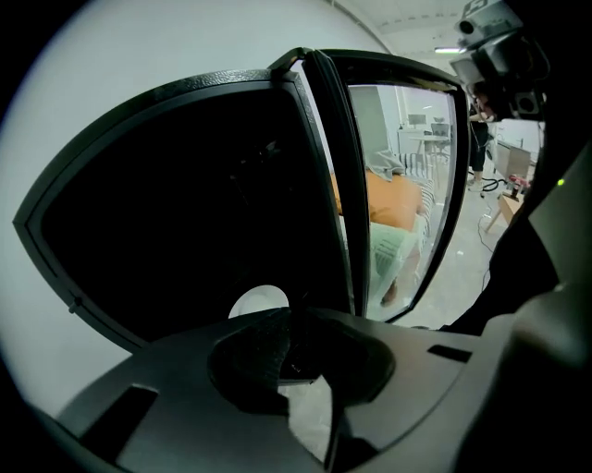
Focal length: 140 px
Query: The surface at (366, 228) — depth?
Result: It's roughly 23.6 centimetres from the lens.
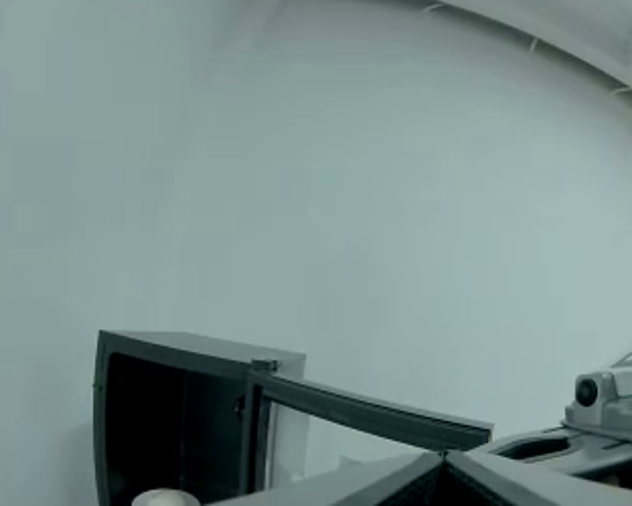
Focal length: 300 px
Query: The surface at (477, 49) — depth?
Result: It's roughly 131.9 centimetres from the lens.
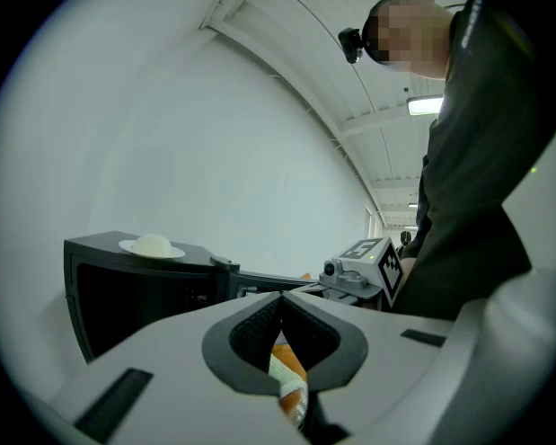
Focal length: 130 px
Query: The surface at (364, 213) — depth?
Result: It's roughly 283.9 centimetres from the lens.
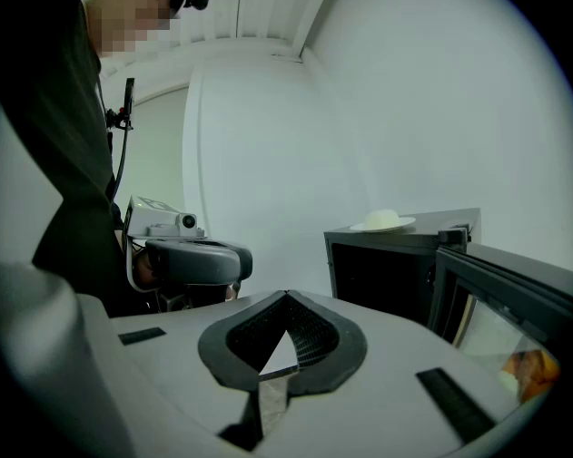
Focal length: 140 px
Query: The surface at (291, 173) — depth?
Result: It's roughly 74.8 centimetres from the lens.
